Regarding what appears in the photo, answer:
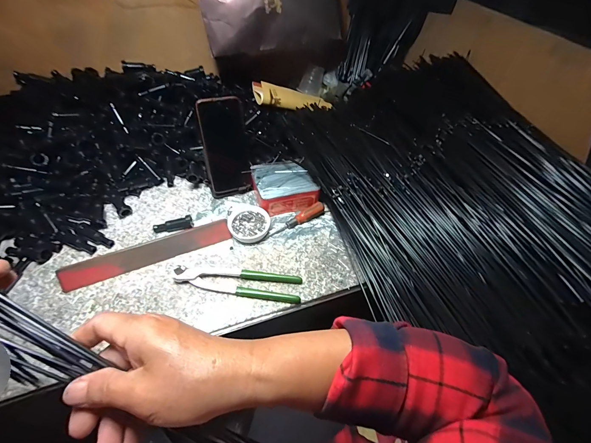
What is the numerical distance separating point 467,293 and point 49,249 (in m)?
0.66

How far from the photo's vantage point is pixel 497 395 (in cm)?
21.0

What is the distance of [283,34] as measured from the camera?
0.59 metres

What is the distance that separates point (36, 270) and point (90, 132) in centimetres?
27.7

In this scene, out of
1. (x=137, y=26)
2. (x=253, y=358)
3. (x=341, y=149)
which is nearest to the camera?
(x=253, y=358)

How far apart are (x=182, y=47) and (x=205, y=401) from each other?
767 mm

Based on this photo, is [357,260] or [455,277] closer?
[455,277]

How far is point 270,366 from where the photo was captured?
0.629 feet

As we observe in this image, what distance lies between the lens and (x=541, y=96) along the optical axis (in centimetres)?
52.9

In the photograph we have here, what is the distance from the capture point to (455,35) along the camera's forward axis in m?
0.64

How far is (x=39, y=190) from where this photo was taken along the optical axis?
523mm

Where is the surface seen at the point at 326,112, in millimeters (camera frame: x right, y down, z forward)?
(67, -236, 619)

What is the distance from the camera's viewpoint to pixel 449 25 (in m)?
0.65

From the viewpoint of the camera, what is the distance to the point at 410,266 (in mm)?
442

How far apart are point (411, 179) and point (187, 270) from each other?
1.313ft

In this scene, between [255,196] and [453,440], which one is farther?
[255,196]

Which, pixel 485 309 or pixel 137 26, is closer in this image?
pixel 485 309

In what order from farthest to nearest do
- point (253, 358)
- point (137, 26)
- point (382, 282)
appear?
point (137, 26) → point (382, 282) → point (253, 358)

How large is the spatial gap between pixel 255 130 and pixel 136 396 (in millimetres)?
589

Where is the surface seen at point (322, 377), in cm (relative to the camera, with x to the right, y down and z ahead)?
(1.9, 10.9, 19.9)

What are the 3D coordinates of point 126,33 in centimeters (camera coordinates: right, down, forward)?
(-36.7, -40.8, 62.1)

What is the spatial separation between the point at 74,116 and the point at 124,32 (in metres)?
0.21

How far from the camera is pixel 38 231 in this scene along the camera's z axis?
19.07 inches
